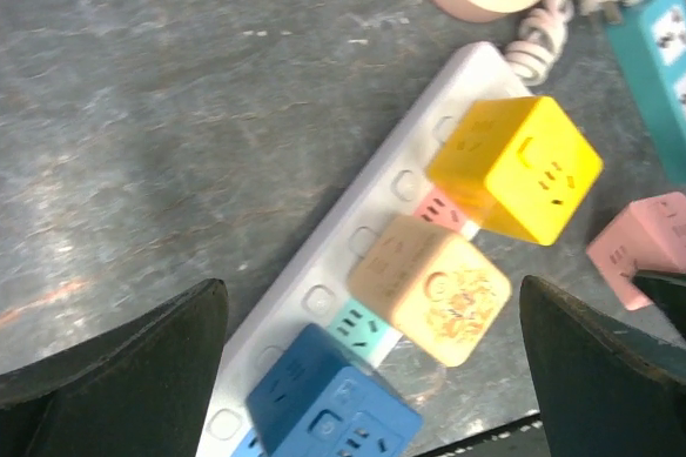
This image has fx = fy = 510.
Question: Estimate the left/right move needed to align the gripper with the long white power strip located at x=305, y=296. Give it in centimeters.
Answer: left: 3.8

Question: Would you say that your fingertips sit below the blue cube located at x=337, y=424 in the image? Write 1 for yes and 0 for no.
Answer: 0

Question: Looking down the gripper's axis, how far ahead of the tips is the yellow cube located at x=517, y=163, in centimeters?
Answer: 10.6

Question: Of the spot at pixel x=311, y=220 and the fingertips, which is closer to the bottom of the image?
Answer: the fingertips

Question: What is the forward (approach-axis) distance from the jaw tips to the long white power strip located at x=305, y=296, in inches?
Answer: 2.7

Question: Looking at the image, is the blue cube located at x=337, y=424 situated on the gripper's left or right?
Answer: left

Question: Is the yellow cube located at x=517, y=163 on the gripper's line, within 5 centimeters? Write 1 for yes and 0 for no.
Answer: 0

